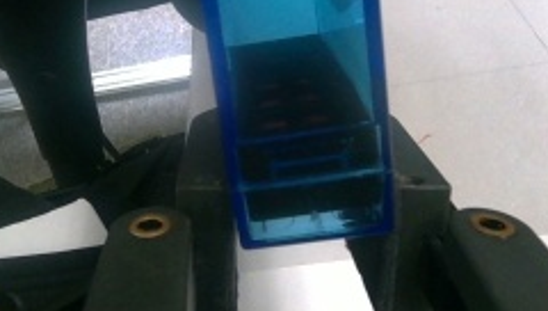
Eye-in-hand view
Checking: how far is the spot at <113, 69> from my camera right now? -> The distance between the lens and the spot at <113, 69> is 52.5 in.
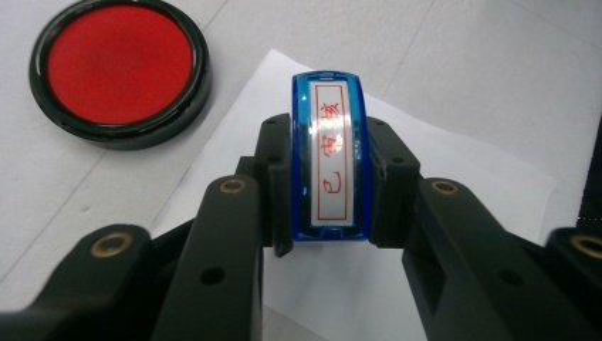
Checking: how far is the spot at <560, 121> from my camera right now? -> The distance between the lens and the spot at <560, 121> is 6.2 in.
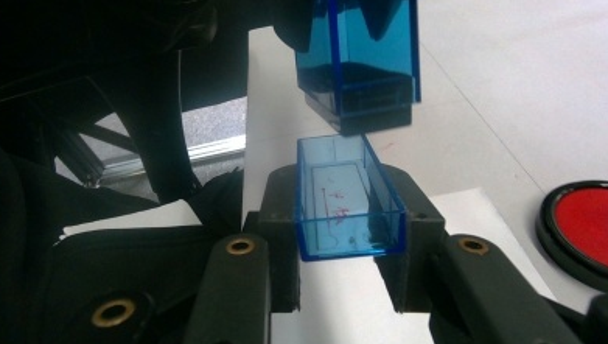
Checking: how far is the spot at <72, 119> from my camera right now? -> The distance between the lens and the spot at <72, 119> is 47.0 in.
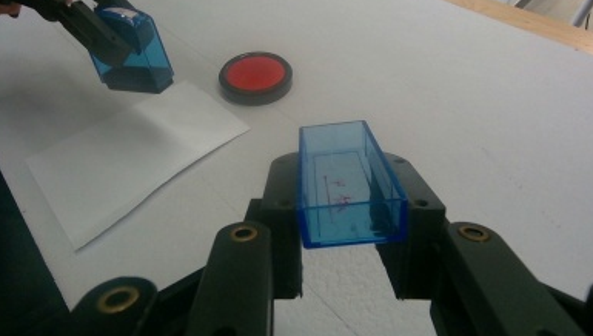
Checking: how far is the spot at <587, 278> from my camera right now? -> The distance between the lens and the spot at <587, 278> is 7.7 in.
